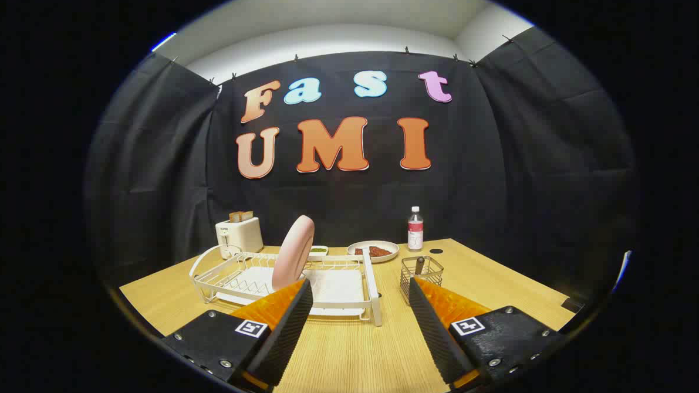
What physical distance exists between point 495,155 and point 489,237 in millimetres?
507

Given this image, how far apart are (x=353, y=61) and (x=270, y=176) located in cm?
89.7

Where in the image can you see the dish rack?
(354,301)

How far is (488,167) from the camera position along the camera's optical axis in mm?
785

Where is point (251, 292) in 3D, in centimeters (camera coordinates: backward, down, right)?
(-35.5, 25.4, -23.5)

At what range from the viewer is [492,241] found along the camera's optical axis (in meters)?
0.797

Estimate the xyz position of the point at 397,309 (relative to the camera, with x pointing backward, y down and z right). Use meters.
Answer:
(-0.303, 0.251, 0.090)

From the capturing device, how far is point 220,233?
21.95 inches

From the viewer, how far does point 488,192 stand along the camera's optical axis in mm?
793

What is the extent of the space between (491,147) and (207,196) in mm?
1604

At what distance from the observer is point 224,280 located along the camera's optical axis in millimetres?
398

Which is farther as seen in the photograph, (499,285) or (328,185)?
(328,185)

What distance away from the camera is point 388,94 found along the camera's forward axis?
2.783 feet

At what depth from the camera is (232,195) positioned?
933 mm

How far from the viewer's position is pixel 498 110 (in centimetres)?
69.5

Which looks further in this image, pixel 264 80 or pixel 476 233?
pixel 264 80

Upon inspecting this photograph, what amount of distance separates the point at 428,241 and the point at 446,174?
0.379 m
